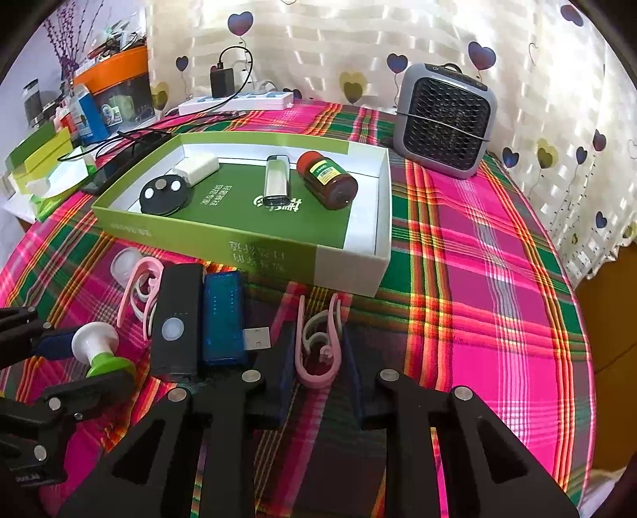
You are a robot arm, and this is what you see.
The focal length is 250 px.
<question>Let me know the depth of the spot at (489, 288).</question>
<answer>15.3 cm.</answer>
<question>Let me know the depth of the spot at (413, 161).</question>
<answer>26.3 cm.</answer>
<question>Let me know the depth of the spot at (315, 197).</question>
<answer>20.2 cm.</answer>
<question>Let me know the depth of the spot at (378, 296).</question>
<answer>14.5 cm.</answer>
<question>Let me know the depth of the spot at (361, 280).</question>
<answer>13.3 cm.</answer>
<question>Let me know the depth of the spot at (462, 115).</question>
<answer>19.6 cm.</answer>
